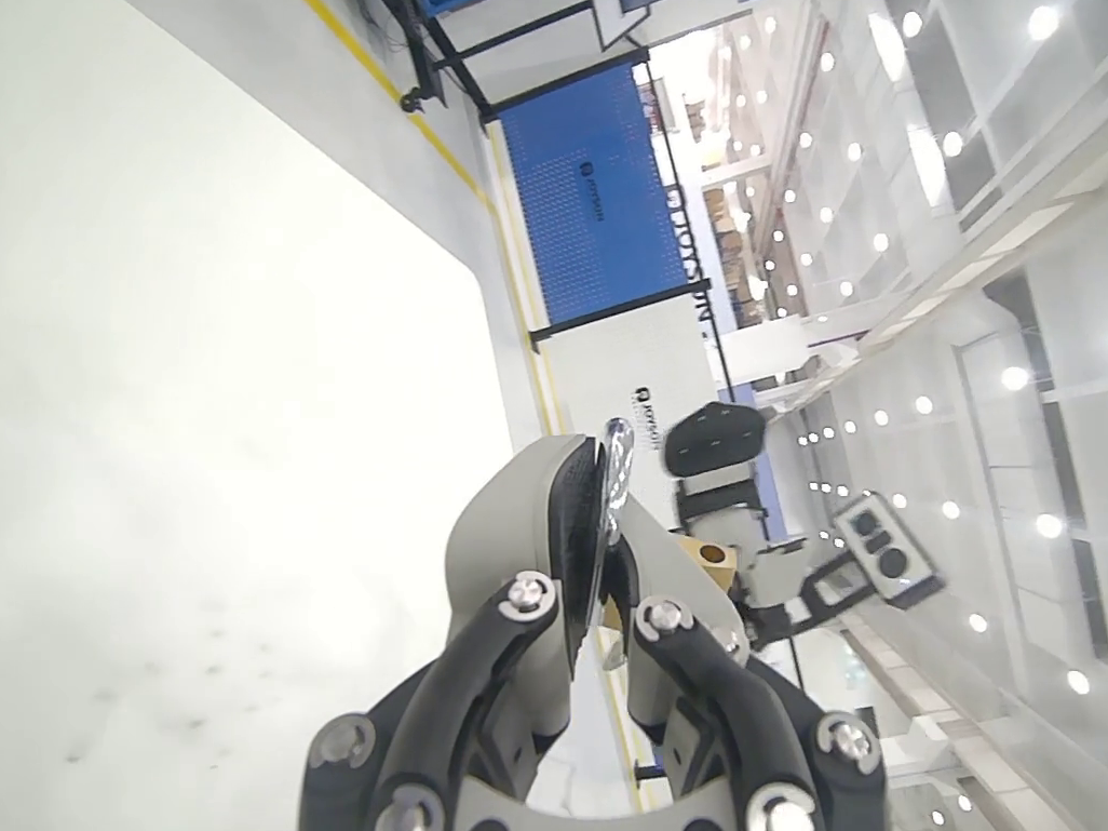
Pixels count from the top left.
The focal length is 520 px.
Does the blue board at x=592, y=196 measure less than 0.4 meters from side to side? No.
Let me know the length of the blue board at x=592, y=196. 1.29 meters.
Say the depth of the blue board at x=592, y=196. 2.94 meters.
